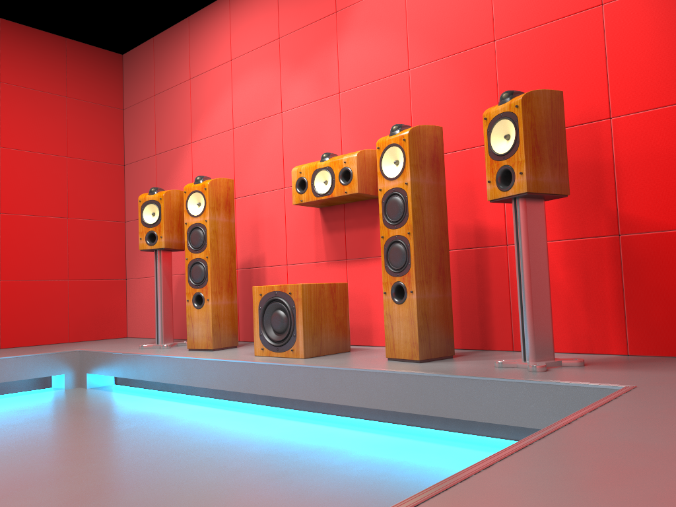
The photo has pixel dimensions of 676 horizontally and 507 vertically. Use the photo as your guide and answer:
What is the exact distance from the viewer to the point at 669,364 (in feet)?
6.99

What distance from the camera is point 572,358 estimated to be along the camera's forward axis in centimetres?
242

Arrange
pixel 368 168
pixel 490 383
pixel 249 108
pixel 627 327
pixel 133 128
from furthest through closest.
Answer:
1. pixel 133 128
2. pixel 249 108
3. pixel 368 168
4. pixel 627 327
5. pixel 490 383

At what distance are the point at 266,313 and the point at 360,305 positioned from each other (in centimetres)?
62

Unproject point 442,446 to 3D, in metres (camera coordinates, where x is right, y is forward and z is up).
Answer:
(0.37, 2.07, -0.68)

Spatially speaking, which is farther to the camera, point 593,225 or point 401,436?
point 593,225

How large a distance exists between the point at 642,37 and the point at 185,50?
3.33 m

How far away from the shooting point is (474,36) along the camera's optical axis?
9.58 ft

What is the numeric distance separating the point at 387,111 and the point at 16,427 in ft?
8.01

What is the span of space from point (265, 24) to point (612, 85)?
2.37 metres

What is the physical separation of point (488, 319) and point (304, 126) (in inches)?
66.6

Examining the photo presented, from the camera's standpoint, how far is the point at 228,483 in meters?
1.76

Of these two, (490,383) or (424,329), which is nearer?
(490,383)

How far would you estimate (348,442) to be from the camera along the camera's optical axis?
2.18m

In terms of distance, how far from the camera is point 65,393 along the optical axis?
12.1 feet

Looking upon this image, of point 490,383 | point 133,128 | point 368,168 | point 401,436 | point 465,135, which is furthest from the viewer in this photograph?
point 133,128

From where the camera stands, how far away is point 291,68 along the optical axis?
12.4 feet

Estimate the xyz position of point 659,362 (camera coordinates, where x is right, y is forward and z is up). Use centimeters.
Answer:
(120, 219, -41)

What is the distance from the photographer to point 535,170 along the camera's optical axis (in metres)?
2.15

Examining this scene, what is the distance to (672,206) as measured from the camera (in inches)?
91.7

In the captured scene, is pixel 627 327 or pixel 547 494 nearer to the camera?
pixel 547 494

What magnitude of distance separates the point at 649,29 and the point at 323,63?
183 cm

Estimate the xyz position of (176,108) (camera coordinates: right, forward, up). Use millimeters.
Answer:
(-1277, 4630, 1146)
